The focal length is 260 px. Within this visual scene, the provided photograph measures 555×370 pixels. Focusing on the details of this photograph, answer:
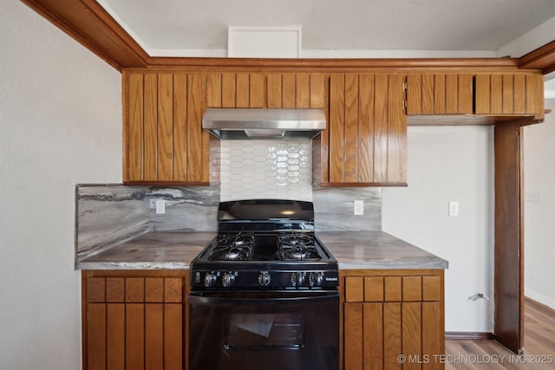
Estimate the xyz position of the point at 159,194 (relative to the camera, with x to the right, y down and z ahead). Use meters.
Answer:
(-0.98, 0.08, 2.11)

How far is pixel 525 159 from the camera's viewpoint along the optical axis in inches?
127

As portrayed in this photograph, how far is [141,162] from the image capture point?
1.75m

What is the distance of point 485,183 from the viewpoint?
7.27 ft

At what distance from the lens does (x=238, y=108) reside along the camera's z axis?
5.69 ft

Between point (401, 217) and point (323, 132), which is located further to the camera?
point (401, 217)

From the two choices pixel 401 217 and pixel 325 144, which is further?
pixel 401 217

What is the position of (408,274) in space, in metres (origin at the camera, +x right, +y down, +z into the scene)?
(0.72, 0.49, 1.39)

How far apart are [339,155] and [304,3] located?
981 millimetres

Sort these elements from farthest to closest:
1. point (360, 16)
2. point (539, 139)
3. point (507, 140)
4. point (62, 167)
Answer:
1. point (539, 139)
2. point (507, 140)
3. point (360, 16)
4. point (62, 167)

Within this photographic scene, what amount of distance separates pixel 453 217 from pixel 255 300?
1.92 m

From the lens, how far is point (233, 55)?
73.5 inches

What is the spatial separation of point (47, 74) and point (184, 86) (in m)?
0.74

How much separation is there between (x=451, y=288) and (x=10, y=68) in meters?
3.16

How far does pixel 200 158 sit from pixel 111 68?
30.5 inches

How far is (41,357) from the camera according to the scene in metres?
1.12

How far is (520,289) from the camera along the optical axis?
1.97 metres

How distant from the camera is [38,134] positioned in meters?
1.10

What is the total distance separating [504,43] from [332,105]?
5.22ft

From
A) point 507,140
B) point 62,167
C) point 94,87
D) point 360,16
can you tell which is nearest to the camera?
point 62,167

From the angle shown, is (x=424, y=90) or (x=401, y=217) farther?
(x=401, y=217)

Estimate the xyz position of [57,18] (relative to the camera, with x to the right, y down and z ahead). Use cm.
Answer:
(-102, -77, 118)

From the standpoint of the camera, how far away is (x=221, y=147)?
2.09m
